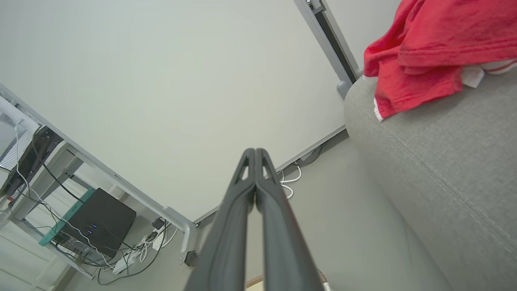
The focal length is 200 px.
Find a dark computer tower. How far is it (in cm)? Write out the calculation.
Pixel: (103, 218)
Endpoints: (78, 254), (115, 199)
Size in pixels = √((115 - 78)² + (254 - 199)²) = 66 px
True size ≈ 57.0 cm
Distance = focal length × true size / size in pixels = 200 × 57.0 / 66 = 172.7 cm
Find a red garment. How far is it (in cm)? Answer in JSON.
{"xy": [447, 34], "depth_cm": 18.9}
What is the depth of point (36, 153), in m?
0.865
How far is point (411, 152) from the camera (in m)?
0.244
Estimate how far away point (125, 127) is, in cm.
75.4
